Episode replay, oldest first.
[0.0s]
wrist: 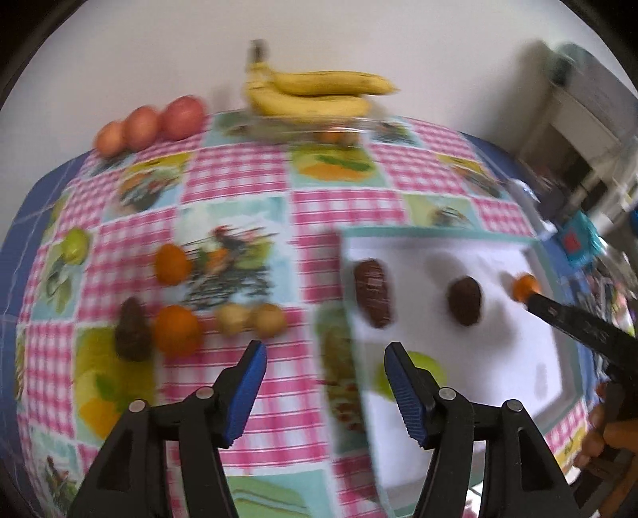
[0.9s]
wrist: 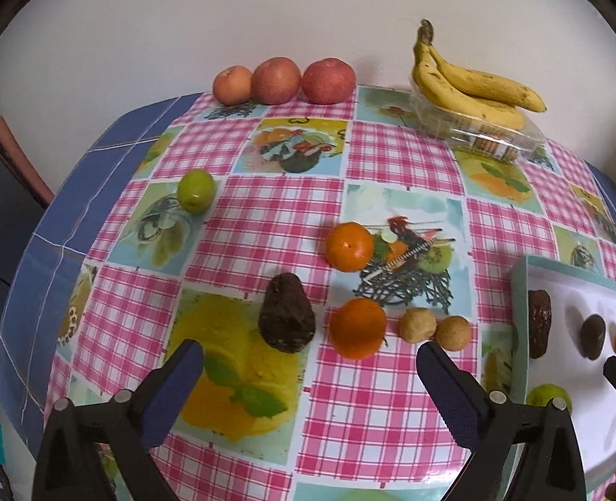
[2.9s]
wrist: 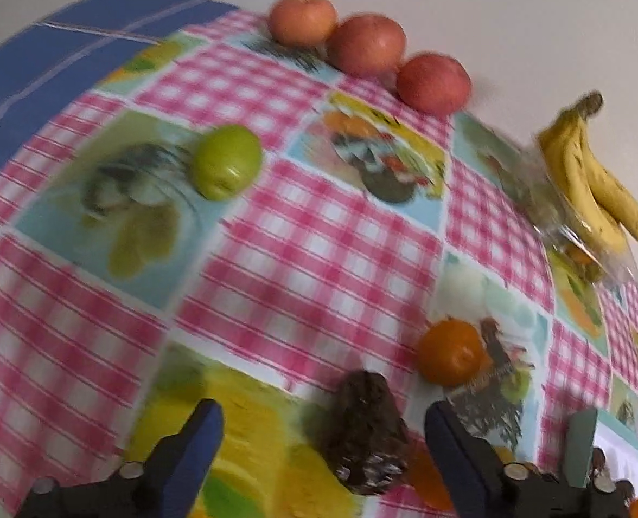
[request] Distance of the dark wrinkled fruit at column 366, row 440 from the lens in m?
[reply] 0.115
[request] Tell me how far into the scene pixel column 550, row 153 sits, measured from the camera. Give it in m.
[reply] 0.255
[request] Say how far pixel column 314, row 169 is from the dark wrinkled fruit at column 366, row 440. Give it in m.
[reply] 0.165
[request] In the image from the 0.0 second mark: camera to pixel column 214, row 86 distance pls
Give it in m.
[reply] 0.303
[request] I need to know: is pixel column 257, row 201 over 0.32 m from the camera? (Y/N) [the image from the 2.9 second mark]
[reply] N
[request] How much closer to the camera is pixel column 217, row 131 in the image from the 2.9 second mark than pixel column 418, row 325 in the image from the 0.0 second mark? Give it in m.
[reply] 0.039
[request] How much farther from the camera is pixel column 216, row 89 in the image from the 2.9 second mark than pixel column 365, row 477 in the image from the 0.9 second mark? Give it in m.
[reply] 0.109
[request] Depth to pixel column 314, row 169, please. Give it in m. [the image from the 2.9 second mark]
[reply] 0.215
